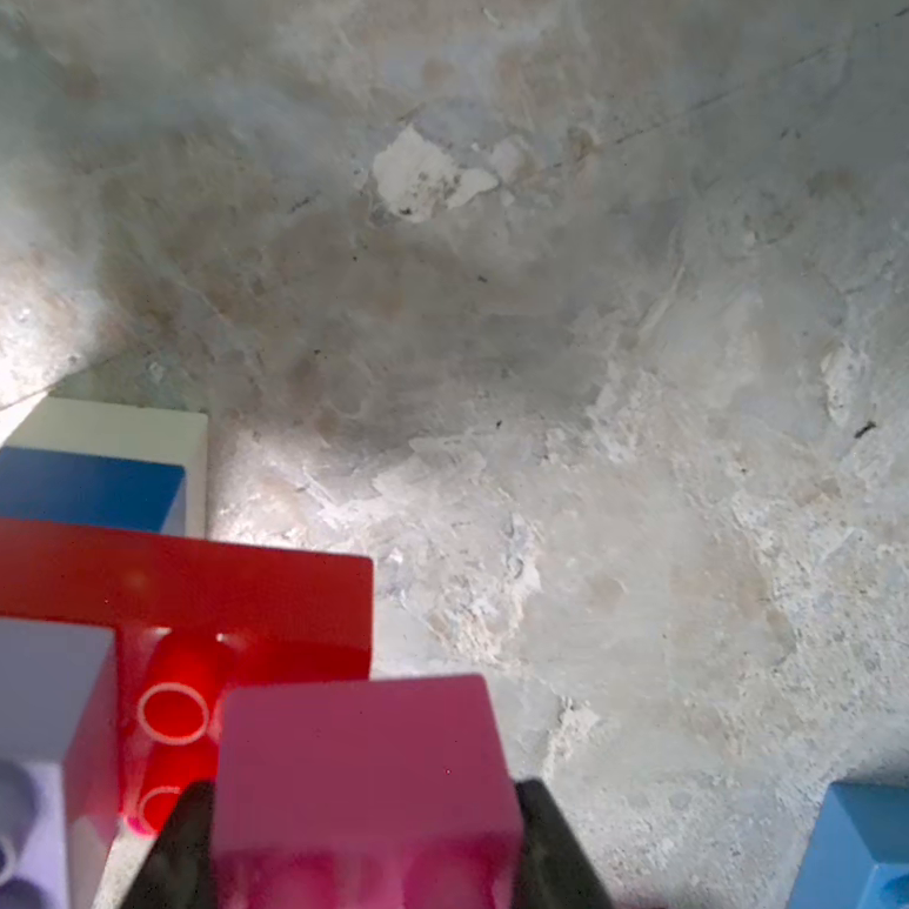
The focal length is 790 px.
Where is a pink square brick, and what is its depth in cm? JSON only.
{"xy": [366, 803], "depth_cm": 8.1}
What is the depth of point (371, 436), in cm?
15.0
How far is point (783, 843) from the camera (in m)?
0.19
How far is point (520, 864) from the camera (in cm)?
8.1
